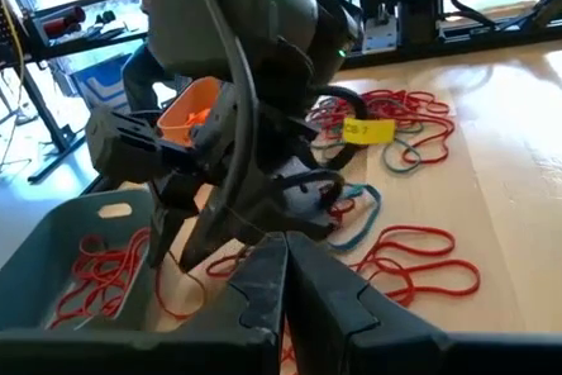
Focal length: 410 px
**How far do the arm's fingertips sit from the orange basket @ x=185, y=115? Report lengths in m.**
My estimate: 0.435 m.

